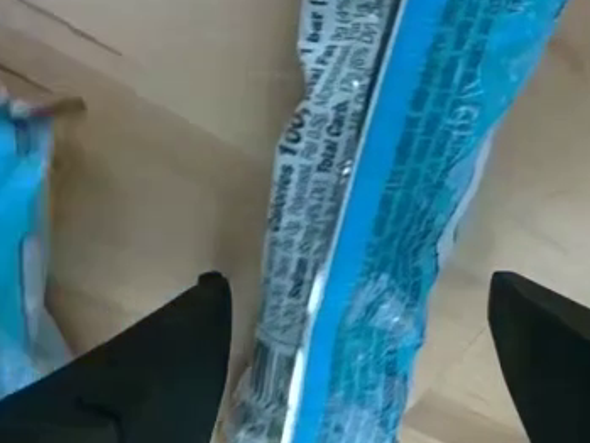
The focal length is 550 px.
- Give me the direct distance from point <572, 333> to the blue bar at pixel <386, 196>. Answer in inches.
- The actual distance between point <572, 333> and the blue bar at pixel <386, 196> is close to 1.3 inches.
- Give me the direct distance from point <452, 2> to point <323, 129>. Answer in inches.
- The actual distance between point <452, 2> and point <323, 129> is close to 0.9 inches.
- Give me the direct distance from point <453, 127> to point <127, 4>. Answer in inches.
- The actual distance between point <453, 127> and point <127, 4> is close to 2.2 inches.
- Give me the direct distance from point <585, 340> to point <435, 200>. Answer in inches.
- The actual distance between point <585, 340> and point <435, 200> is close to 1.1 inches.
